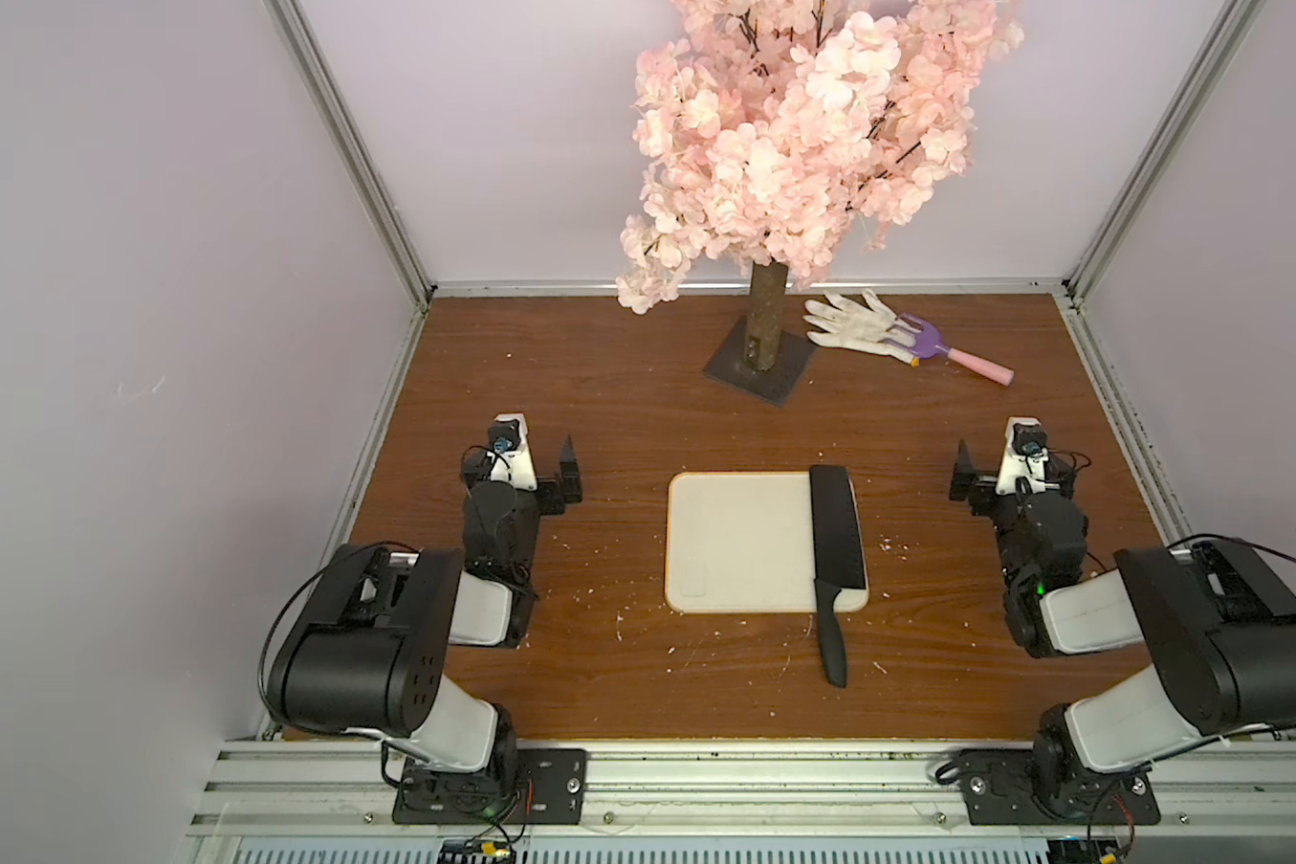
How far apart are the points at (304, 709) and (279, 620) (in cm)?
5.9
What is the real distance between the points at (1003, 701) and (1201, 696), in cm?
39.9
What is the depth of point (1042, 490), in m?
0.796
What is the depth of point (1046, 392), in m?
1.098
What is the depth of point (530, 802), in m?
0.739
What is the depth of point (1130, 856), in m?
0.703
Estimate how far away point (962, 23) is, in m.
0.719
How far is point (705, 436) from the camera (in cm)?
105.1
